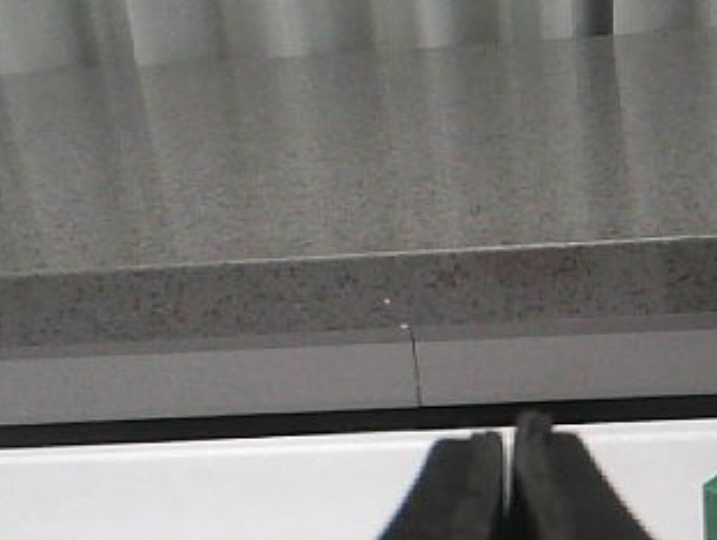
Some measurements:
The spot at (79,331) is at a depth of 23.5 in.
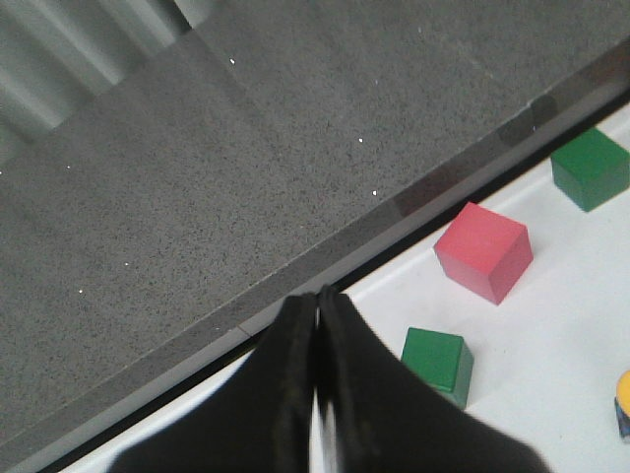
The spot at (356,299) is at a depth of 21.4 in.
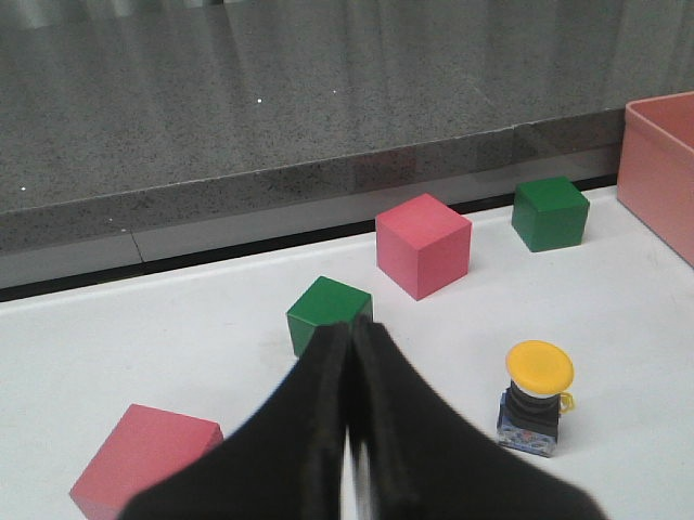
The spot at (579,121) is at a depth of 20.4 in.
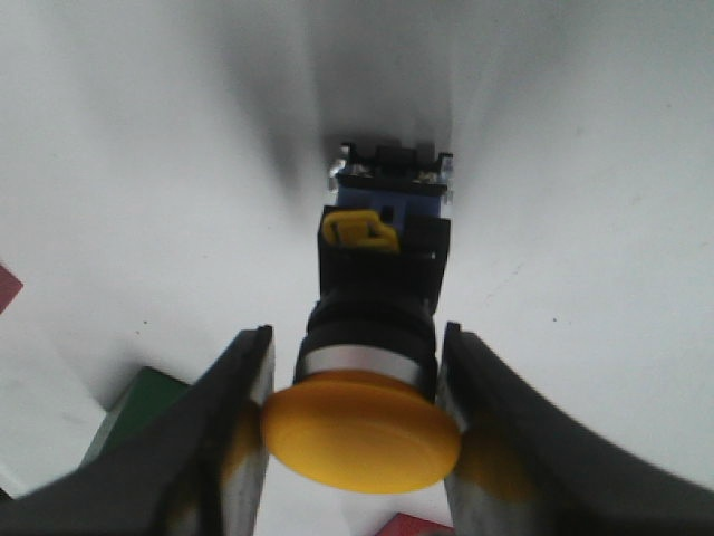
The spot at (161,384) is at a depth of 8.6 in.
